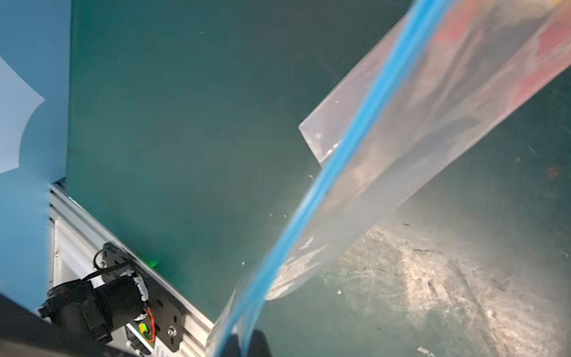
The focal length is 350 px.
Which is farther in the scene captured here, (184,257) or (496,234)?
(184,257)

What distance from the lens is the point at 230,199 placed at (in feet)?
1.337

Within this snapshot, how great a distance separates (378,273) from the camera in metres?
0.328

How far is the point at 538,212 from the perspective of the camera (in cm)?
26.3

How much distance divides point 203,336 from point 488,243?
1.155 feet

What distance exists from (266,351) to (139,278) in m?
0.494

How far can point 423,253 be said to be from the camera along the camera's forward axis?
0.306 meters

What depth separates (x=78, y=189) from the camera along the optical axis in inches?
23.83

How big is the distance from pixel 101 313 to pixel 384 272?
1.232 feet

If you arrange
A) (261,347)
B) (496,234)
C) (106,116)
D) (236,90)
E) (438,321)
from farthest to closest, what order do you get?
(106,116) → (236,90) → (438,321) → (496,234) → (261,347)

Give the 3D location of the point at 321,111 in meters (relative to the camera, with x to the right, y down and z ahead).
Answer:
(0.031, -0.059, 0.331)

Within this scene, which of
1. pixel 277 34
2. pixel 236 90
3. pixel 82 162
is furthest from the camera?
pixel 82 162

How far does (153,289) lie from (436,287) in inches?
14.92

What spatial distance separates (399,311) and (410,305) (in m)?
0.011

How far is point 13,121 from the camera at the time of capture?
0.573m

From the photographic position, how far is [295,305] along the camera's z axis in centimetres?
38.3

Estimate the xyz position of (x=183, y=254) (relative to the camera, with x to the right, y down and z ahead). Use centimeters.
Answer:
(-14.0, 9.4, 47.0)

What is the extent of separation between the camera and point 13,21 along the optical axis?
0.515m

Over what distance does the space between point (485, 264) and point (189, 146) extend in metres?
0.317

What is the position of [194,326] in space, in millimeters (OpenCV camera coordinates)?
(-126, 185, 479)

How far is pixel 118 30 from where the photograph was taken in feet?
1.557

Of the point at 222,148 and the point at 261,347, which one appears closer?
the point at 261,347
